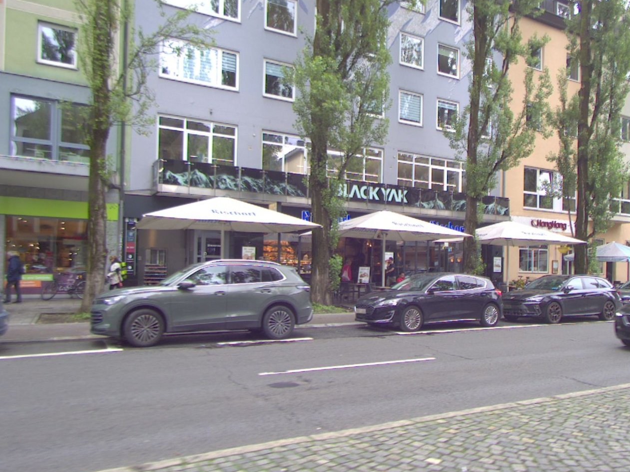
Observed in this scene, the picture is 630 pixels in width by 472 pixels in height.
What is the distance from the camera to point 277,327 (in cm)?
1044

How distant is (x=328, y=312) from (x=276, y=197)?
7.65 metres

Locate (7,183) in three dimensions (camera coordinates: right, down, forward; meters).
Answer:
(-10.45, -1.69, 17.63)

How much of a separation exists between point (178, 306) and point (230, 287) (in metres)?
1.06

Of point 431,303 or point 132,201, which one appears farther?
point 132,201

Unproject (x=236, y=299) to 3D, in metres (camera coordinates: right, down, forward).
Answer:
(-1.60, 1.25, 10.13)

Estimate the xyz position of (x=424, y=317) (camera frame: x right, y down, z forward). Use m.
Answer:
(2.82, 2.01, 12.46)

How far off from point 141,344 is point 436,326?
7.04 metres

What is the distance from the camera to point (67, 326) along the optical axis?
1152 centimetres

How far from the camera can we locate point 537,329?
11.6 metres

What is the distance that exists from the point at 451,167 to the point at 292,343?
19.8 metres

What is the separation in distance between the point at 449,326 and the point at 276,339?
4.92m

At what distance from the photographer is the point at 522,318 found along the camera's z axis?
14.3 metres

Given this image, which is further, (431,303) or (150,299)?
(431,303)

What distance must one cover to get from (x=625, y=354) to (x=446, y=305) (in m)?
4.74

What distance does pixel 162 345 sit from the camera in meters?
9.14

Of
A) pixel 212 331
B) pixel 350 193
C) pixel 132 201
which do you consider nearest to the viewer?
pixel 212 331

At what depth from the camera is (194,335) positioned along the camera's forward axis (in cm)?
1054

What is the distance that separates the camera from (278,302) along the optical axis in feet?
34.4

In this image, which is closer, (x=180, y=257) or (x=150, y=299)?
(x=150, y=299)

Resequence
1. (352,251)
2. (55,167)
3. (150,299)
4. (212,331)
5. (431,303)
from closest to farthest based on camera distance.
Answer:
(150,299) → (212,331) → (431,303) → (55,167) → (352,251)

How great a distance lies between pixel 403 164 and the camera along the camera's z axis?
2912cm

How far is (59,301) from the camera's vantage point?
16.7 metres
